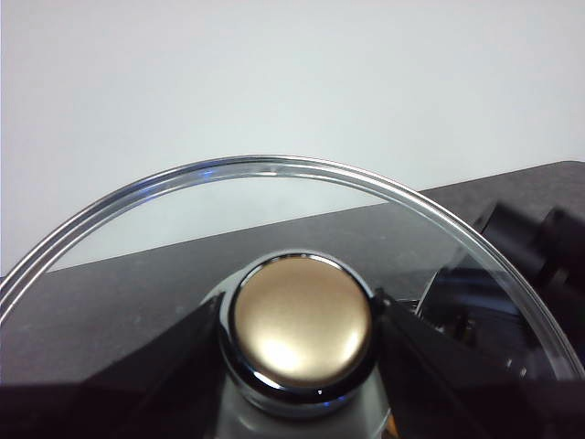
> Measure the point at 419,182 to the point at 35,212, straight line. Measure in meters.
roughly 0.773 m
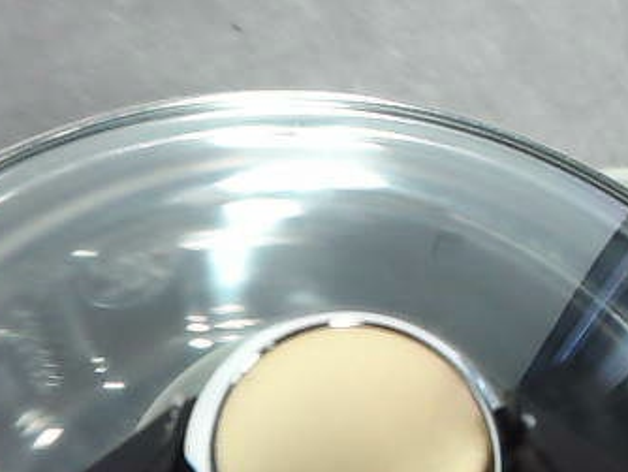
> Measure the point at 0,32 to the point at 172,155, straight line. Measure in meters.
roughly 0.236 m
